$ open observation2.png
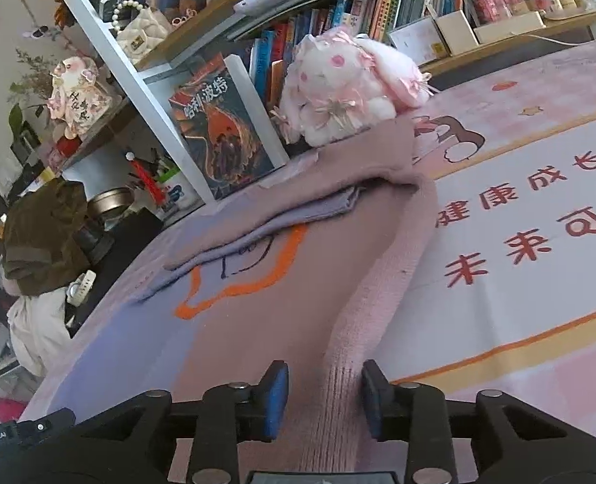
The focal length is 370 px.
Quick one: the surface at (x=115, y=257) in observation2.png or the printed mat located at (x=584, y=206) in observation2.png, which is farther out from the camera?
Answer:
The surface at (x=115, y=257) in observation2.png
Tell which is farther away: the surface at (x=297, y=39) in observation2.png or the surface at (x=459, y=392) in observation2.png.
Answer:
The surface at (x=297, y=39) in observation2.png
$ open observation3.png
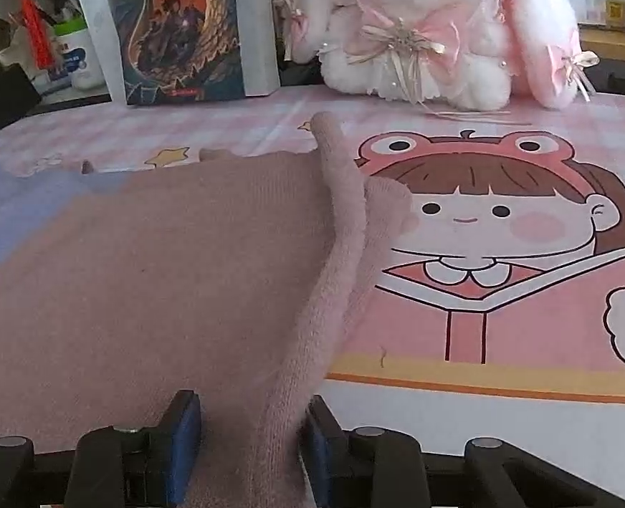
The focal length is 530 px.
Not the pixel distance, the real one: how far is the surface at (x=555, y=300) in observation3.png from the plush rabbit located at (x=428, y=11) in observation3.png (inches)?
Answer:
~9.6 inches
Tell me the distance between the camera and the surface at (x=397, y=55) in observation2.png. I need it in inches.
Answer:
~19.8 inches
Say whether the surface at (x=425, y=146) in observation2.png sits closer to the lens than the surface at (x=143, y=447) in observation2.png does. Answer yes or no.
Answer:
No
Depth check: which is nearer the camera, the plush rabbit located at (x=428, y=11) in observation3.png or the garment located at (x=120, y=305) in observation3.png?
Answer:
The garment
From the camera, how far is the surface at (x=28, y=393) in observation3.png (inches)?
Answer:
~6.7 inches
